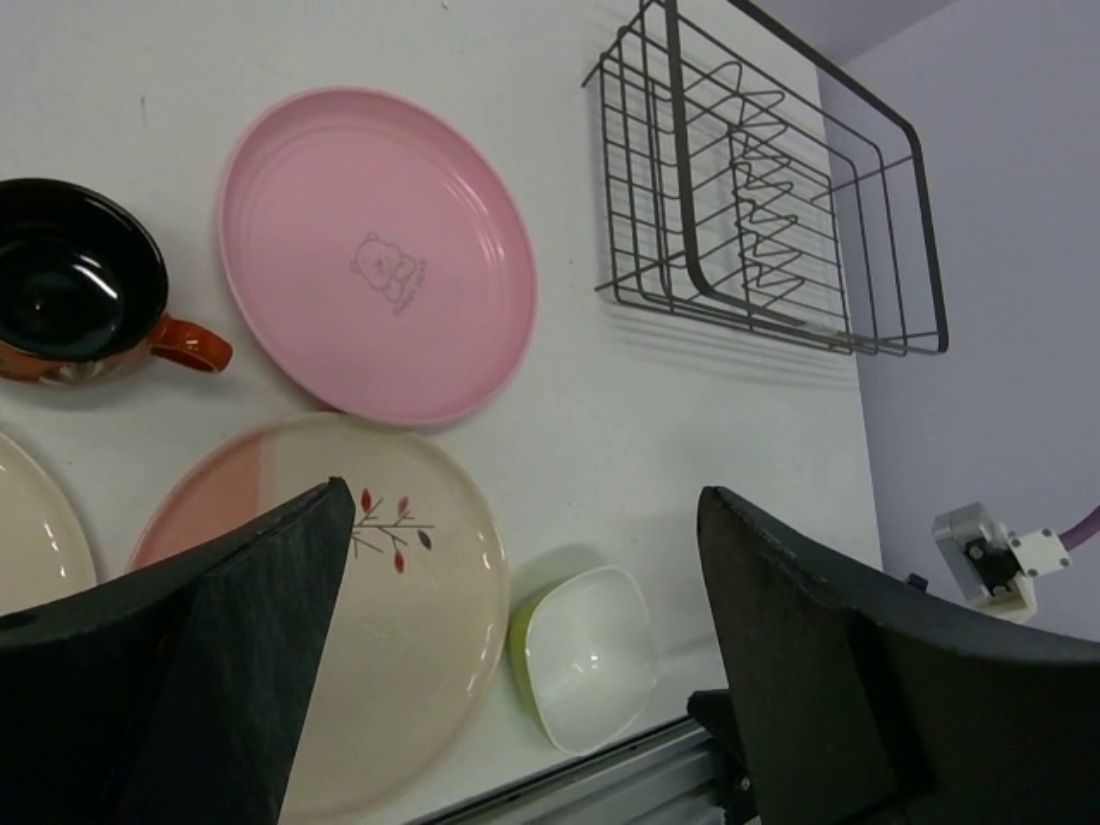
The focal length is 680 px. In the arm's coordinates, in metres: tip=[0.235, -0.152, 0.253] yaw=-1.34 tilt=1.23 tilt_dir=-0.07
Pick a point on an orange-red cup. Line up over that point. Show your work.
Orange-red cup: pixel (81, 267)
Going straight down, the gripper lands at: (218, 536)
Error right in the picture ~ -0.075 m
Error up in the picture ~ 0.109 m
Picture right, in the arm's axes = (cos(yaw), sin(yaw)) = (cos(-1.34), sin(-1.34)) = (0.229, -0.973)
Picture up, in the arm's axes = (-sin(yaw), cos(yaw)) = (0.973, 0.229)
Move = error right * picture right + error up * picture up = -0.075 * (0.229, -0.973) + 0.109 * (0.973, 0.229) = (0.089, 0.098) m
Goal = tip + move = (0.235, -0.152) + (0.089, 0.098) = (0.324, -0.054) m
Length of the move = sqrt(0.089**2 + 0.098**2) = 0.132 m
Lined up before the move (within 0.02 m)? 0.132 >= 0.02, so no
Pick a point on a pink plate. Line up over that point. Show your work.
Pink plate: pixel (380, 262)
Going straight down, the gripper lands at: (218, 536)
Error right in the picture ~ 0.071 m
Error up in the picture ~ 0.167 m
Picture right, in the arm's axes = (cos(yaw), sin(yaw)) = (cos(-1.34), sin(-1.34)) = (0.229, -0.973)
Picture up, in the arm's axes = (-sin(yaw), cos(yaw)) = (0.973, 0.229)
Move = error right * picture right + error up * picture up = 0.071 * (0.229, -0.973) + 0.167 * (0.973, 0.229) = (0.179, -0.031) m
Goal = tip + move = (0.235, -0.152) + (0.179, -0.031) = (0.414, -0.183) m
Length of the move = sqrt(0.179**2 + (-0.031)**2) = 0.182 m
Lined up before the move (within 0.02 m)? 0.182 >= 0.02, so no
